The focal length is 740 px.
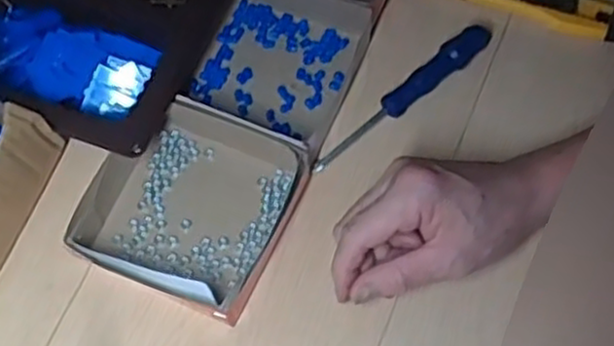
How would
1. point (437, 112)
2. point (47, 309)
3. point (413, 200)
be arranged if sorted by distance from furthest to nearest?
point (437, 112)
point (47, 309)
point (413, 200)

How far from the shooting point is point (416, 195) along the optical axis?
41.5 cm

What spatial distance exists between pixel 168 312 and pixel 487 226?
0.672 feet

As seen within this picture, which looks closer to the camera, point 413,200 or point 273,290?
point 413,200

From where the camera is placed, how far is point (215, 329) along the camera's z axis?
45.9cm

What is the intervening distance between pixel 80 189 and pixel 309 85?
0.576 feet

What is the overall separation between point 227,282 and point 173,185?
0.265ft

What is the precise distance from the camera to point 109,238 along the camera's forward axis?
1.606 ft

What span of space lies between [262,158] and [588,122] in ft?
0.748

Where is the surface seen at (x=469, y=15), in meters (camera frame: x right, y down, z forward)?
(0.121, -0.116, 0.564)

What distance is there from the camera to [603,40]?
547 mm

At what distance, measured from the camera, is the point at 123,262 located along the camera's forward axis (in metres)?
0.451

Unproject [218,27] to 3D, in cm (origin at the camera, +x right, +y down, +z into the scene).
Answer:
(-6.7, -10.7, 56.6)

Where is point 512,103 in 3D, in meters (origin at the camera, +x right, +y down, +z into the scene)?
(0.144, -0.047, 0.527)

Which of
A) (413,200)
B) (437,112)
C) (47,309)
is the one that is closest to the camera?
(413,200)

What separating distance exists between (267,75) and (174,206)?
119 millimetres

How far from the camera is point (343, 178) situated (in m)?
0.498

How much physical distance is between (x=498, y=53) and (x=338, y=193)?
0.162 meters

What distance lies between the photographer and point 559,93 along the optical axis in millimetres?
533

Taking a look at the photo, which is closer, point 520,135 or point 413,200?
point 413,200

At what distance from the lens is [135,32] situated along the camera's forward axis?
0.534 metres

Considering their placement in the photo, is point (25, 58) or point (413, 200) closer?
point (413, 200)

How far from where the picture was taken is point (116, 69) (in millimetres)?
512
